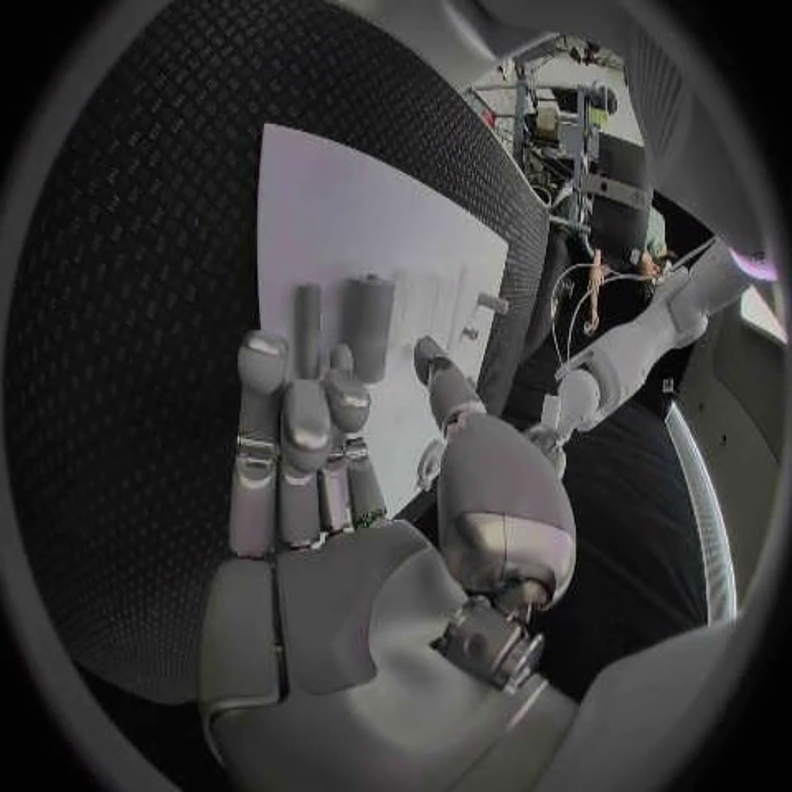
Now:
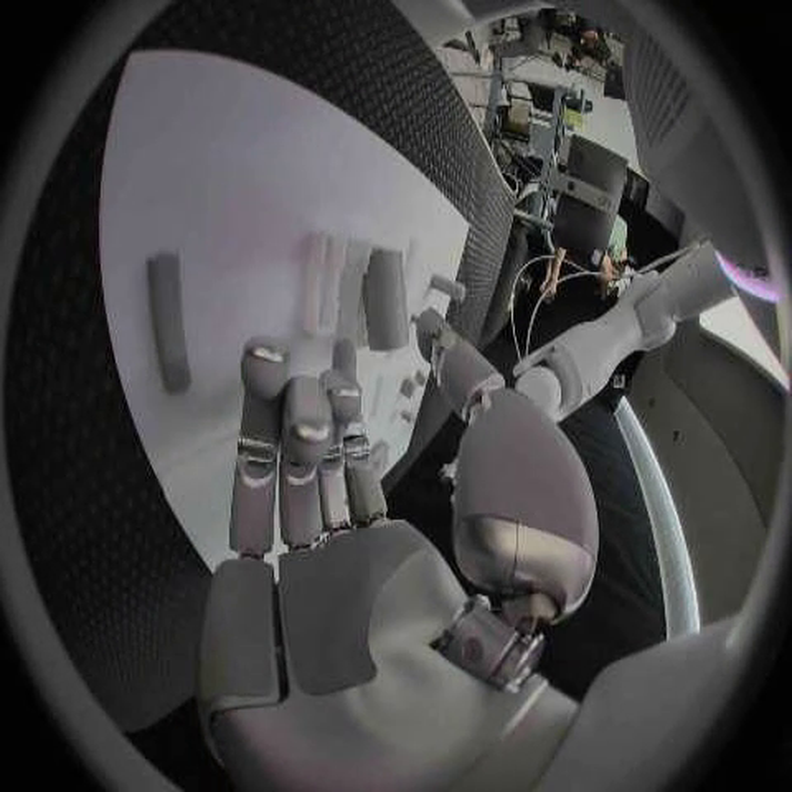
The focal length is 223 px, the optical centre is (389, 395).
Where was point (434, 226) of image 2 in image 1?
[477, 251]
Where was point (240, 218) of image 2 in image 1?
[339, 259]
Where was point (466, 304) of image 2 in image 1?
[509, 315]
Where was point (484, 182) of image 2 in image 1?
[517, 201]
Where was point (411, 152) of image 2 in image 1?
[454, 191]
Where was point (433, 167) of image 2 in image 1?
[472, 200]
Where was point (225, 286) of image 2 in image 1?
[329, 307]
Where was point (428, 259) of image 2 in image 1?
[475, 280]
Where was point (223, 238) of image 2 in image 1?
[328, 273]
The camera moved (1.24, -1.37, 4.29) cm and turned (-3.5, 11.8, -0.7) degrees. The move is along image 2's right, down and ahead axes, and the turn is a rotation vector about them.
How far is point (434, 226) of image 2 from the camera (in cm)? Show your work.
In image 1: (477, 251)
Lens distortion: too large to triangulate
Estimated depth ≈ 21.9 cm
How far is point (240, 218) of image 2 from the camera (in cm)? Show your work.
In image 1: (339, 259)
Lens distortion: too large to triangulate
Estimated depth ≈ 7.9 cm
